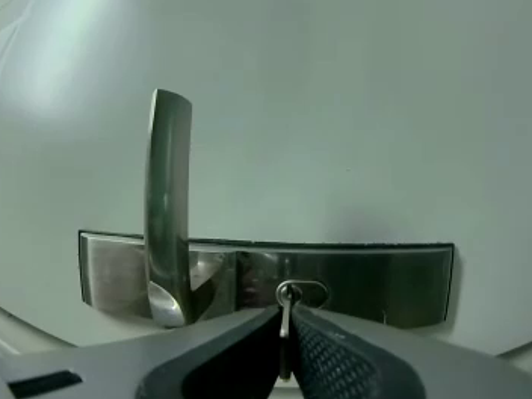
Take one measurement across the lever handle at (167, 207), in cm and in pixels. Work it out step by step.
Real size ≈ 2.2 cm
Opposite edges: (145, 209), (188, 207)
Apparent size = √((188 - 145)² + (209 - 207)²) = 43 px
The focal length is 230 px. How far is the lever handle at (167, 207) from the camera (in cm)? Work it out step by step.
Depth = focal length × real size / apparent size = 230 × 2.2 / 43 = 11.8 cm
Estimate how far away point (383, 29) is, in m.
0.18
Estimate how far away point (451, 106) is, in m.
0.18
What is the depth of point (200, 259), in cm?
15.5
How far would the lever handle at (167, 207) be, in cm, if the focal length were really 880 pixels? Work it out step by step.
Depth = focal length × real size / apparent size = 880 × 2.2 / 43 = 45.0 cm
